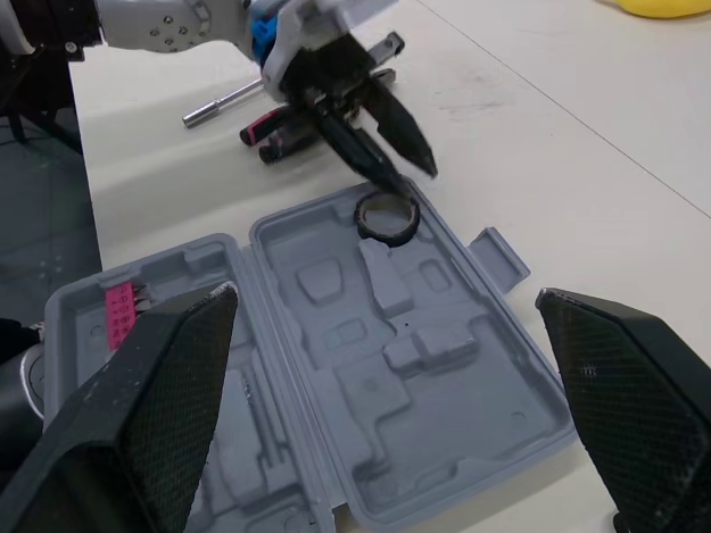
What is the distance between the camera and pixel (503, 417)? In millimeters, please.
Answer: 219 millimeters.
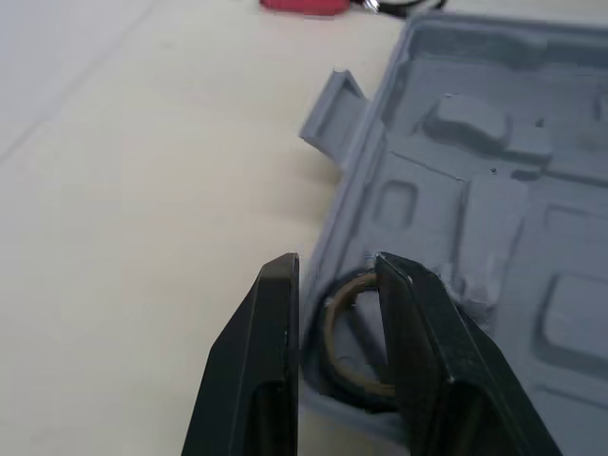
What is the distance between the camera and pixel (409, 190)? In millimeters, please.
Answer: 142 millimeters.
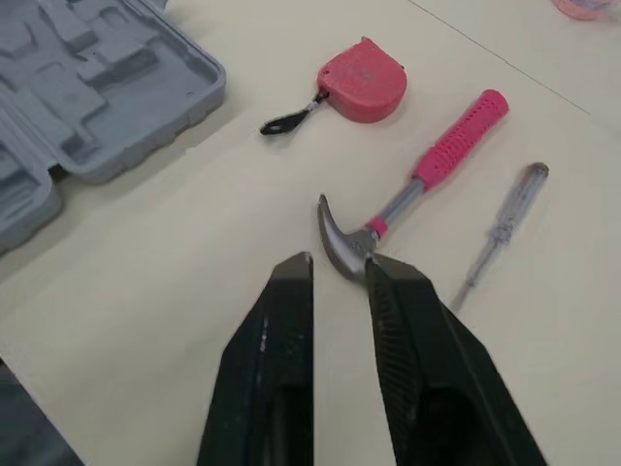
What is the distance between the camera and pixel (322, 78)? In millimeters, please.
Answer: 260 millimeters.
